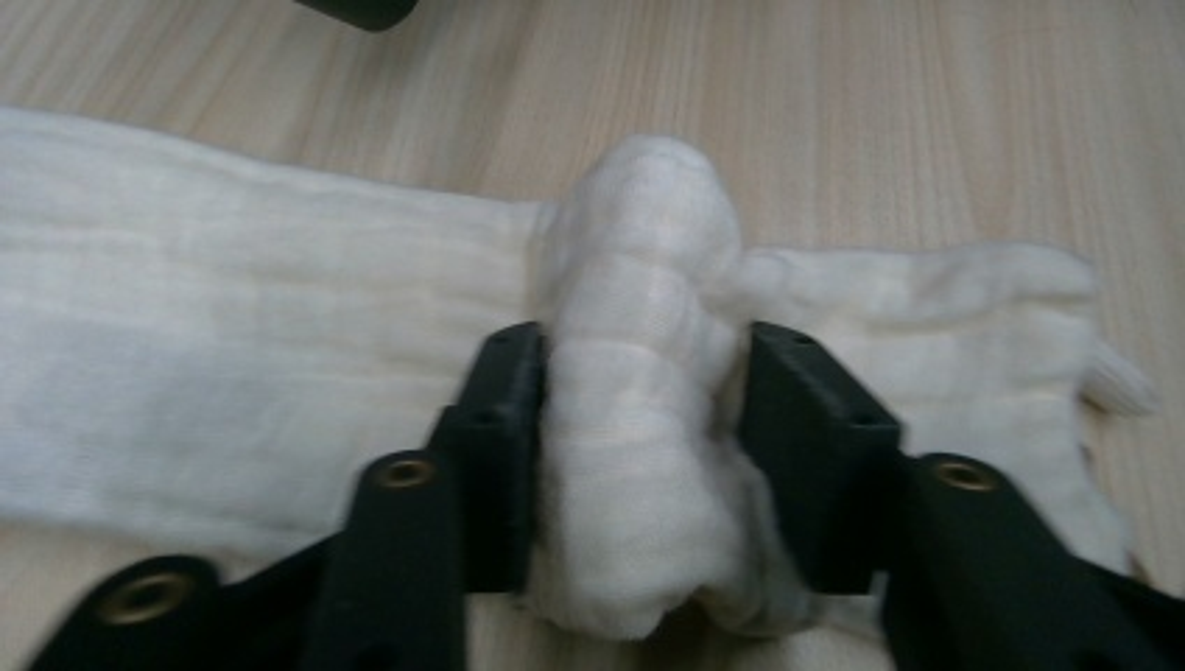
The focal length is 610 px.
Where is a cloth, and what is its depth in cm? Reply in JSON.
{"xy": [252, 306], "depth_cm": 9.8}
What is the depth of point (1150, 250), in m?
0.132
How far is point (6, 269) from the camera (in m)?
0.097
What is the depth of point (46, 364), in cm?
9.3
